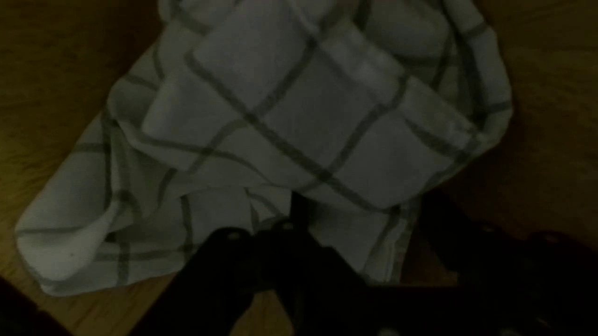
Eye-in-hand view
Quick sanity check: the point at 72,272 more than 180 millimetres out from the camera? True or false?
False

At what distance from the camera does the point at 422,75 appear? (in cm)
12.9 centimetres

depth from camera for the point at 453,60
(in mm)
133 millimetres

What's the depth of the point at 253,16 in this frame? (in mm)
94 millimetres

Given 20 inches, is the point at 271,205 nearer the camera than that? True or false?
True

